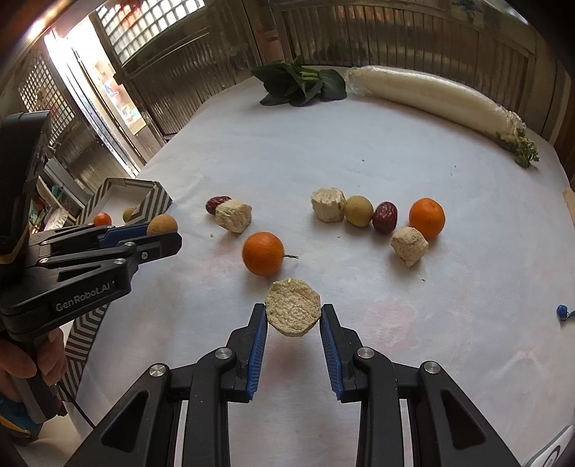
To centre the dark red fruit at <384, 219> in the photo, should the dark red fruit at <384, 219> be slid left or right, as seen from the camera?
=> left
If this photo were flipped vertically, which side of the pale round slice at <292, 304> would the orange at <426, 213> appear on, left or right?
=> right
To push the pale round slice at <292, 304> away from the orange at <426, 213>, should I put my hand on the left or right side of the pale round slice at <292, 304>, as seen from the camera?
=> right
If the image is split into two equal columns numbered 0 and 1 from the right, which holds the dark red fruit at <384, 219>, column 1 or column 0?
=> column 0
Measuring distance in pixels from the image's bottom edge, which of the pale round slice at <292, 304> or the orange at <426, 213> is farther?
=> the orange
